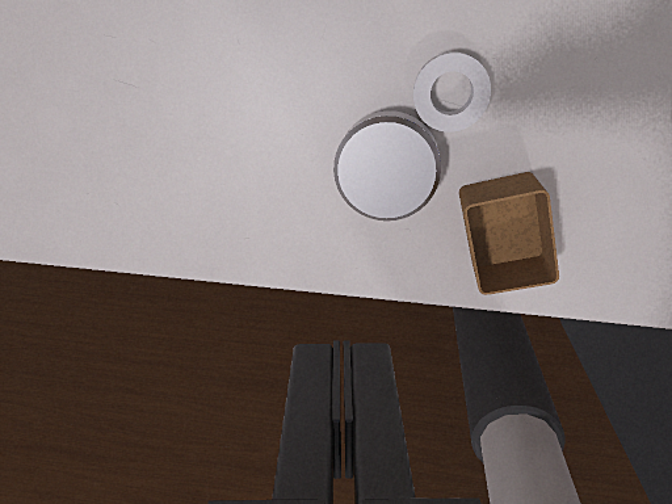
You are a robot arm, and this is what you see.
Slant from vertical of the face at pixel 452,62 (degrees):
90
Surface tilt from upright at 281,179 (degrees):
90
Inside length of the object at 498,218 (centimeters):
7
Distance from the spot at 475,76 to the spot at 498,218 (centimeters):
12
